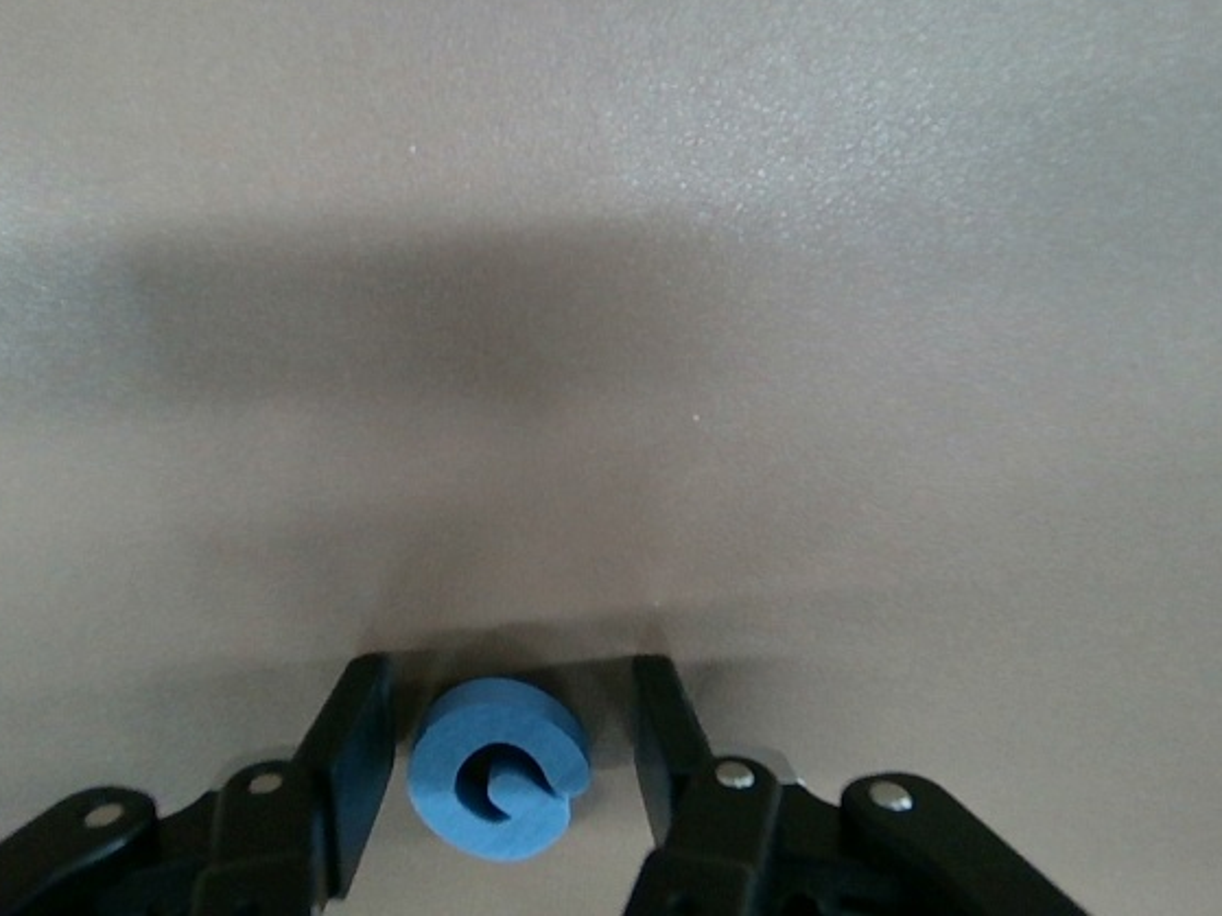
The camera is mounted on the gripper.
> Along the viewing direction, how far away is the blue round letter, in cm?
15.0 cm
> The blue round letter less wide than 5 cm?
yes
